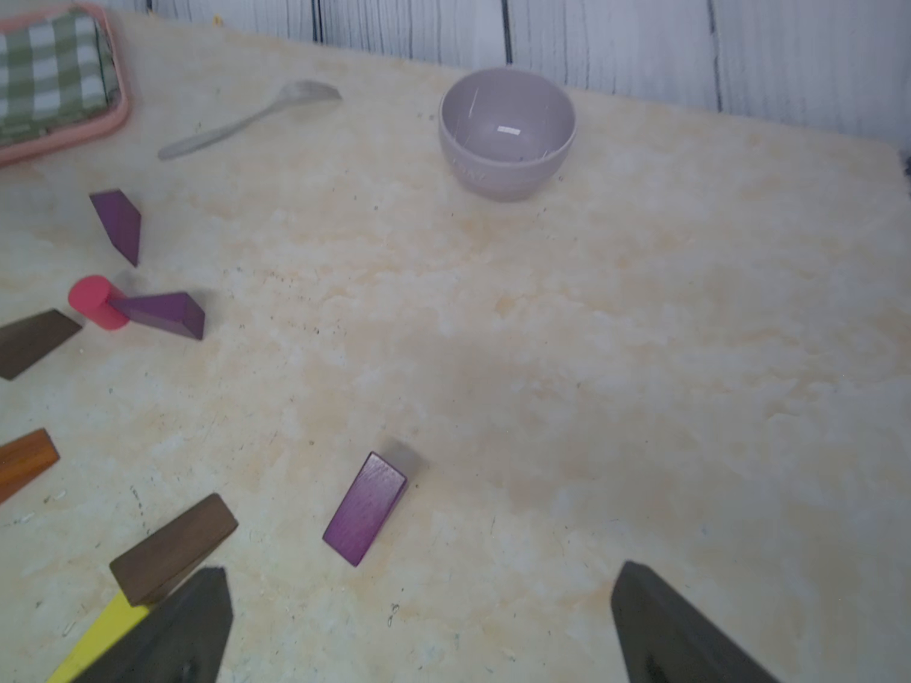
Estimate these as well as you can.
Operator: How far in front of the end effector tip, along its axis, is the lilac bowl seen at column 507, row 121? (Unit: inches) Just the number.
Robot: 13.8
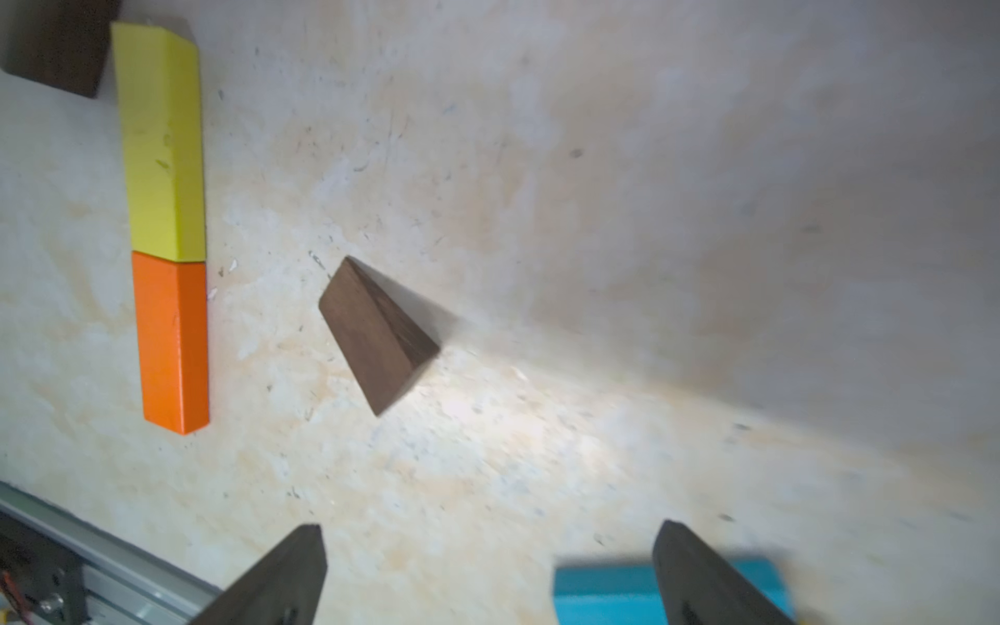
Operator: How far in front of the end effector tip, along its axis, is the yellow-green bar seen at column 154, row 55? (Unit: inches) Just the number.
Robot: 4.3
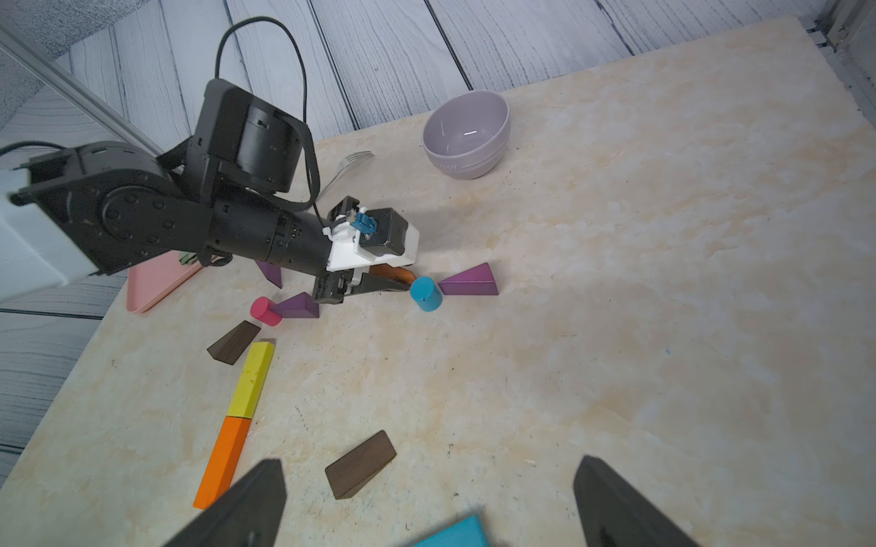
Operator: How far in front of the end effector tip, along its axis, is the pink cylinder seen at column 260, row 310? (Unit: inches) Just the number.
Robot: 11.3
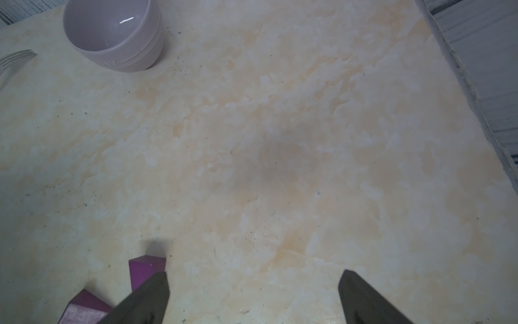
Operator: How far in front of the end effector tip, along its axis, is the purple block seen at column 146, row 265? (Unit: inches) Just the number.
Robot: 2.8
